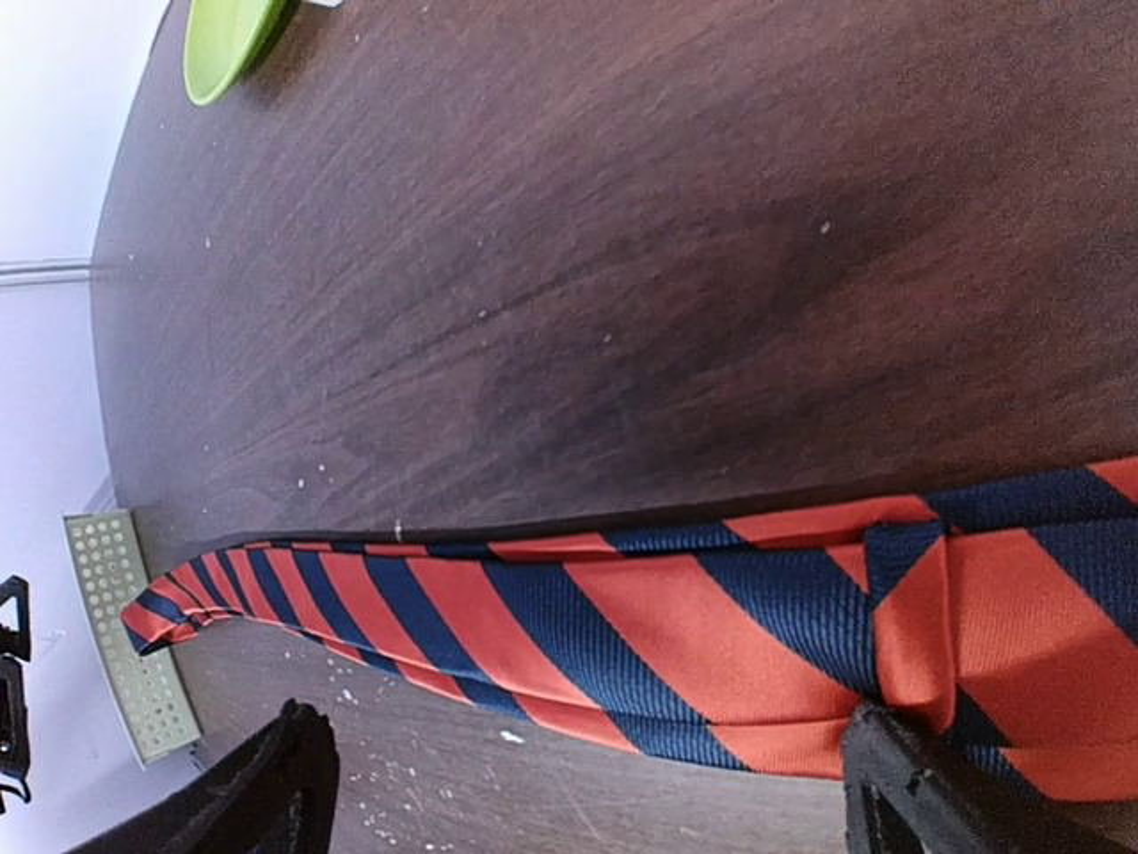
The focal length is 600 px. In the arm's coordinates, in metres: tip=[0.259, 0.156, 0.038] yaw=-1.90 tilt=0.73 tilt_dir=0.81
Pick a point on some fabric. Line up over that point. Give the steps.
Fabric: at (724, 644)
Going straight down, the gripper lands at: (656, 693)
Gap right in the picture ≈ 0.012 m
Gap up in the picture ≈ 0.014 m
Picture right, in the arm's axes = (cos(yaw), sin(yaw)) = (cos(-1.90), sin(-1.90)) = (-0.323, -0.946)
Picture up, in the arm's axes = (-sin(yaw), cos(yaw)) = (0.946, -0.323)
Move = gap right * picture right + gap up * picture up = 0.012 * (-0.323, -0.946) + 0.014 * (0.946, -0.323) = (0.009, -0.016) m
Goal = tip + move = (0.259, 0.156) + (0.009, -0.016) = (0.268, 0.140) m
Distance to move = sqrt(0.009^2 + (-0.016)^2) = 0.018 m
Lined up to begin with (within 0.02 m)? 0.018 < 0.02, so yes
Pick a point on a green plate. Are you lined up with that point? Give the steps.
Green plate: at (226, 34)
Going straight down, the gripper lands at: (656, 693)
Gap right in the picture ≈ -0.239 m
Gap up in the picture ≈ 0.235 m
Picture right, in the arm's axes = (cos(yaw), sin(yaw)) = (cos(-1.90), sin(-1.90)) = (-0.323, -0.946)
Picture up, in the arm's axes = (-sin(yaw), cos(yaw)) = (0.946, -0.323)
Move = gap right * picture right + gap up * picture up = -0.239 * (-0.323, -0.946) + 0.235 * (0.946, -0.323) = (0.300, 0.150) m
Goal = tip + move = (0.259, 0.156) + (0.300, 0.150) = (0.559, 0.306) m
Distance to move = sqrt(0.300^2 + 0.150^2) = 0.335 m
Lined up (within 0.02 m)? 0.335 >= 0.02, so no
